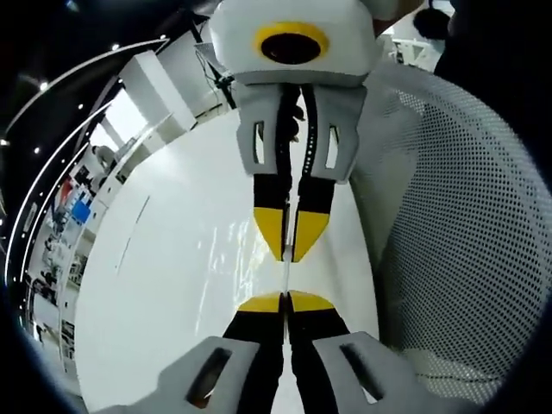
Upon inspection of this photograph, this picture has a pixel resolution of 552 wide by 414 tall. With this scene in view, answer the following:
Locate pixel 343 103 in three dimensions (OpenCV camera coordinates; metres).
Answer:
(0.037, -0.061, 0.091)

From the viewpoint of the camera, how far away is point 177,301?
227 mm

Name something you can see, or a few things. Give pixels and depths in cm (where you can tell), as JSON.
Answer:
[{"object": "mesh chair", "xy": [466, 224]}, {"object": "white desk", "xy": [172, 285], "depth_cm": 24.9}, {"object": "clear resealable bag", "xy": [285, 274]}]

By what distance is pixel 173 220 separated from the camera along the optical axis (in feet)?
1.168

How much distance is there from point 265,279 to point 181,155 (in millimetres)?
603

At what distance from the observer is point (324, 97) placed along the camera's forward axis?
9.2cm

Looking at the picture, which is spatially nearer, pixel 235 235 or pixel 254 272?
pixel 254 272

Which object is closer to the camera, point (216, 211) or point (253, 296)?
point (253, 296)

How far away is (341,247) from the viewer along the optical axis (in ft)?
0.661

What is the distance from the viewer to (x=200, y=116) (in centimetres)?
439.3

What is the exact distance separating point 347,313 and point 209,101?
5357 millimetres

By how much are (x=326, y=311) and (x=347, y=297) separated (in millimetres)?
108

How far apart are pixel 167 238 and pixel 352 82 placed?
1.293ft

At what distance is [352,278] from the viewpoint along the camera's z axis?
17.6 centimetres

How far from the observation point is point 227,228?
0.926 ft

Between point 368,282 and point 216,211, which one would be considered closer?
point 368,282

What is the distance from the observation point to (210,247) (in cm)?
27.0

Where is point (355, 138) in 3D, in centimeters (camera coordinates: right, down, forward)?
(4.5, -4.2, 9.8)
